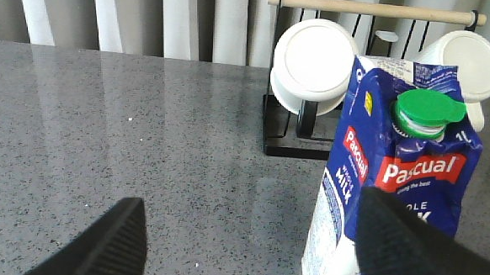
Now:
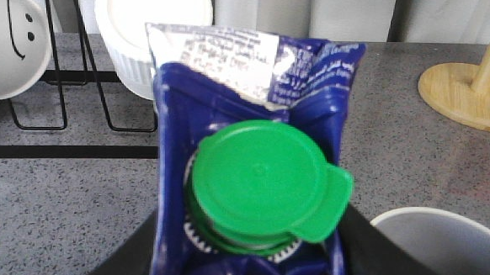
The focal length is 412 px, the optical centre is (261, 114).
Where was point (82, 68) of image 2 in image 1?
hidden
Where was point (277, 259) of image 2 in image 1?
moved
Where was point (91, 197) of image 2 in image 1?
hidden
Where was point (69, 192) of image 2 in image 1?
hidden
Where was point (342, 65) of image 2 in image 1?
moved
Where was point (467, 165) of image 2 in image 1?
out of view
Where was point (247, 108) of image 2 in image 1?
moved
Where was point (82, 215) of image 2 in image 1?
hidden
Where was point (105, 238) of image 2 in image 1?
hidden
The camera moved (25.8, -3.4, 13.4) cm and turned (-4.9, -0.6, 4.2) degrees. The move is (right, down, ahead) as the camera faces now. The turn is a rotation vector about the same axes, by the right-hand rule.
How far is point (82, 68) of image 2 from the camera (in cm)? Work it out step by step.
Same point in image 1: hidden, so can't triangulate
Depth ≈ 48.5 cm
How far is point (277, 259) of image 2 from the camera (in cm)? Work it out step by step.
Same point in image 1: it moved, so can't triangulate
Depth ≈ 8.5 cm
